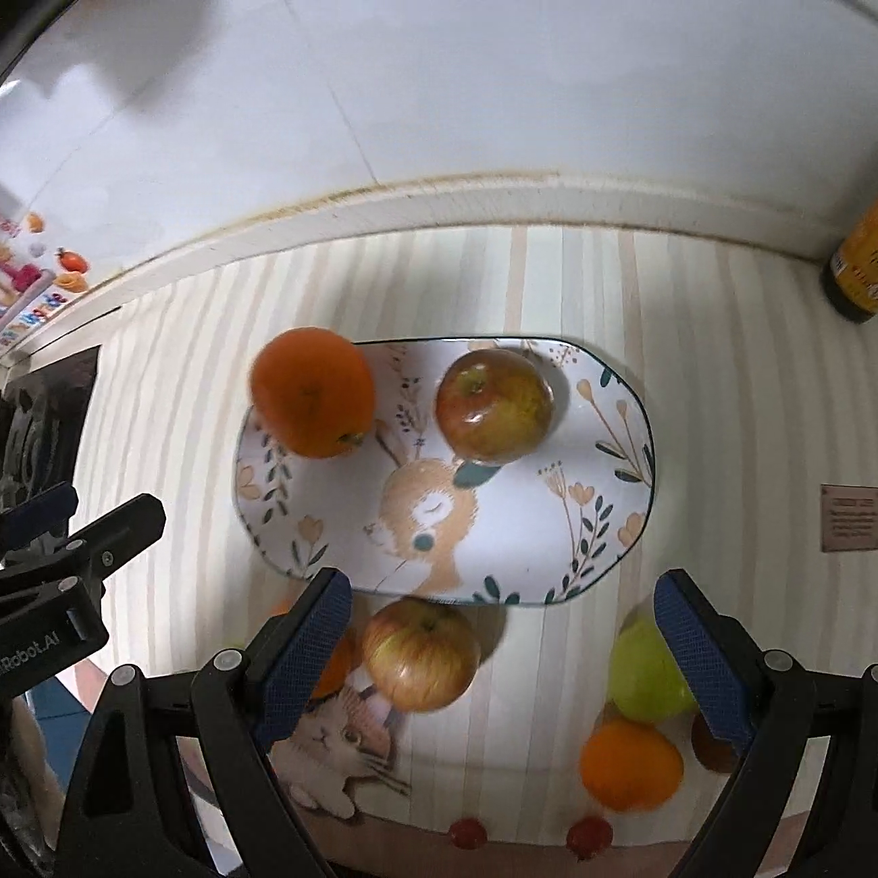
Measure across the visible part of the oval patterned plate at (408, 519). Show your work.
Real span: about 15.7 cm
Edge pixels: (441, 599), (447, 338)
Apparent span = sqrt((447 - 441)^2 + (599 - 338)^2) = 261 px
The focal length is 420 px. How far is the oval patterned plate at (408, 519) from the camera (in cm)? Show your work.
Distance = focal length * real span / apparent span = 420 * 15.7 / 261 = 25.3 cm
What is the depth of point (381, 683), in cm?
18.5
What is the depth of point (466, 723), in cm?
22.7
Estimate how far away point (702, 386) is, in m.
0.256
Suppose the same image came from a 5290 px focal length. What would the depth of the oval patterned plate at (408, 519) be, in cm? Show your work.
Distance = focal length * real span / apparent span = 5290 * 15.7 / 261 = 318.2 cm
